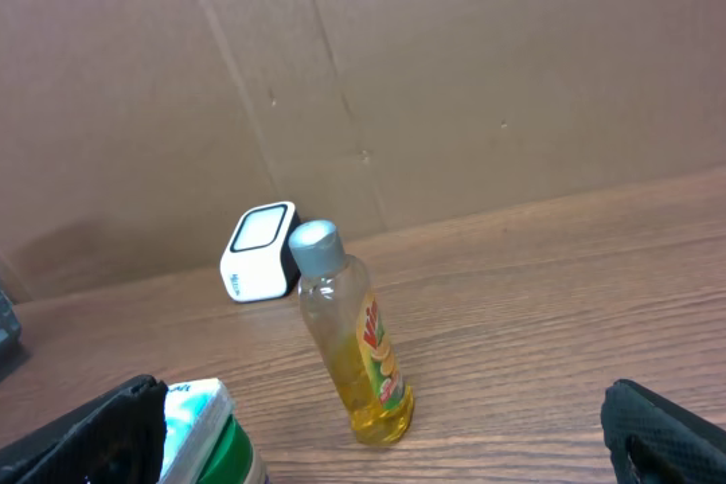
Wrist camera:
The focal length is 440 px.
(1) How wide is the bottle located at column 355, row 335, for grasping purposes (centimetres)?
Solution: 4.6
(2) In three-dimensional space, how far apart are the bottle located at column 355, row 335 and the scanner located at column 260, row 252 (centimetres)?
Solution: 31.1
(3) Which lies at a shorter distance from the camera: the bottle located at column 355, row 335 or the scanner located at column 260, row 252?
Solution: bottle
